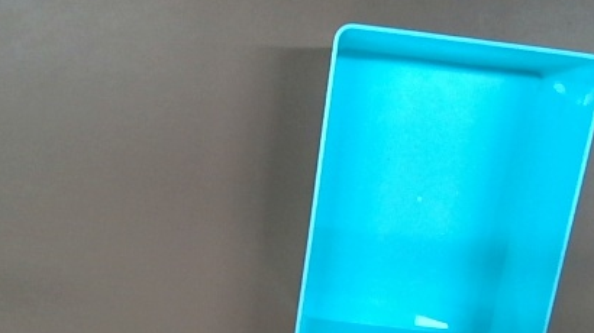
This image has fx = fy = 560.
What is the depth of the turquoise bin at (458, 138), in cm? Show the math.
Real span ~ 25.0 cm
Opposite edges: (315, 192), (569, 226)
Apparent span = sqrt((569 - 315)**2 + (226 - 192)**2) = 256 px
Distance from the camera = focal length * real span / apparent span = 560 * 25.0 / 256 = 54.7 cm
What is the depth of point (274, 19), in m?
0.573
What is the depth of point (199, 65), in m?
0.583
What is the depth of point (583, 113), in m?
0.505
